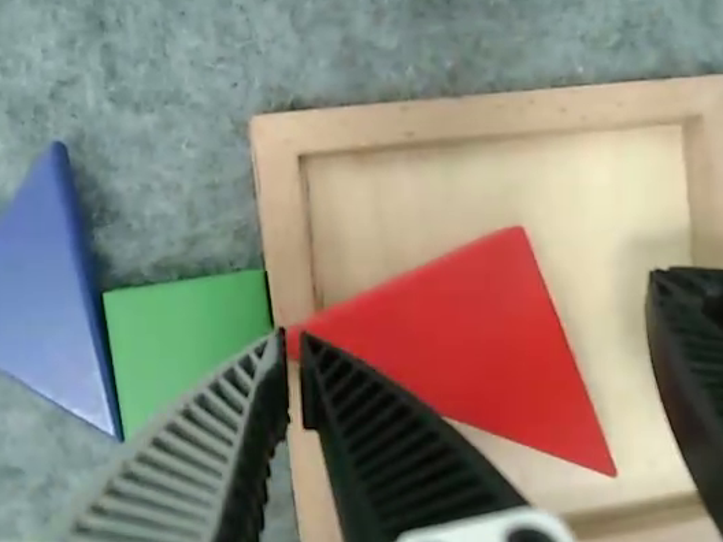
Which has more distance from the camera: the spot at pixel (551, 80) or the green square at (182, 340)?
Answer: The spot at pixel (551, 80)
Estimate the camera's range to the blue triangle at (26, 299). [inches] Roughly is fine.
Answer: 5 in
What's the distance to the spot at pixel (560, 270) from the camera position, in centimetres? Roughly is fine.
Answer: 16 cm
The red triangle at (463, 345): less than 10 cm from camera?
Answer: No
